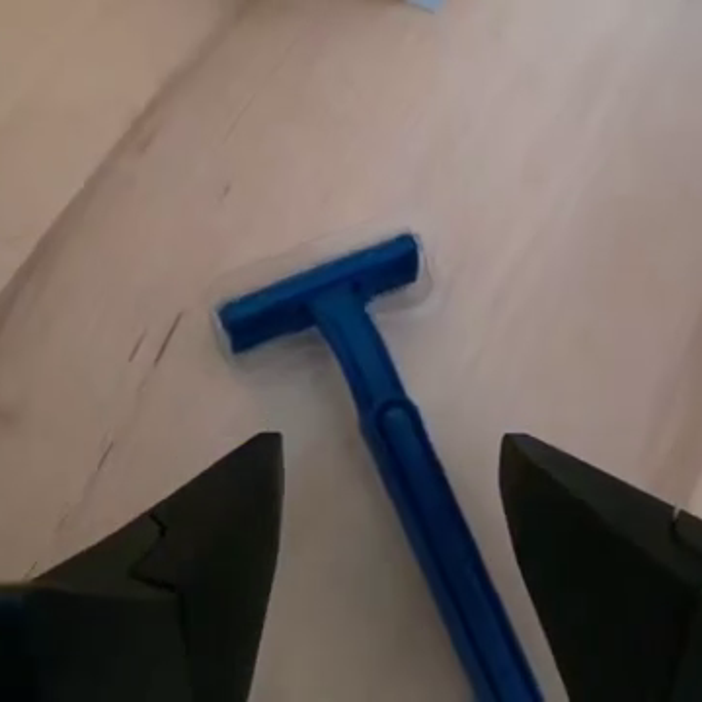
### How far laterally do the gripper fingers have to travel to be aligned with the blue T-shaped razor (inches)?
0.5 inches left

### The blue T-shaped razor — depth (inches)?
4.8 inches

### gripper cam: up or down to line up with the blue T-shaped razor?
Up

